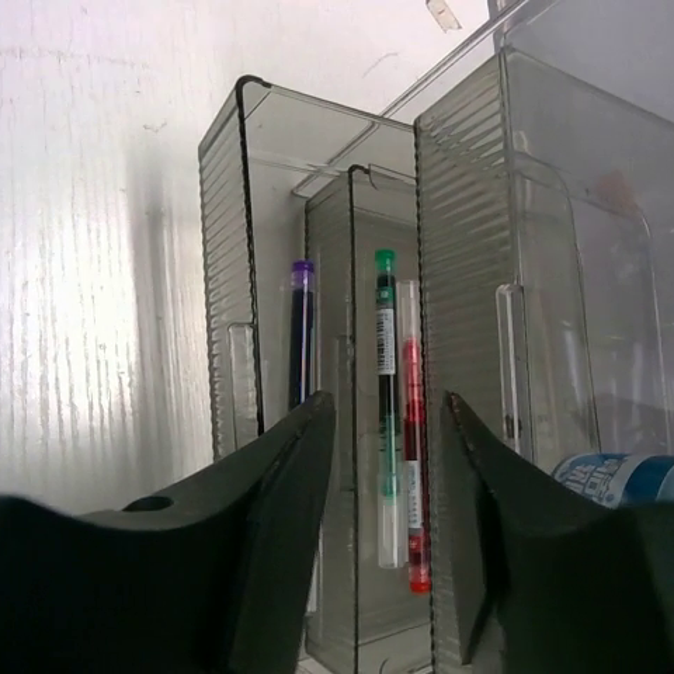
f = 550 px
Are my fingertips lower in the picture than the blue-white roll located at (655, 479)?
no
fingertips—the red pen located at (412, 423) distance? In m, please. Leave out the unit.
0.092
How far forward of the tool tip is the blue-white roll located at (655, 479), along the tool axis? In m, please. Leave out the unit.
0.008
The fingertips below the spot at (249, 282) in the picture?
yes
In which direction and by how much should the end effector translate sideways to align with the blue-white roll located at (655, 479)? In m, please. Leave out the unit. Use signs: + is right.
0.097
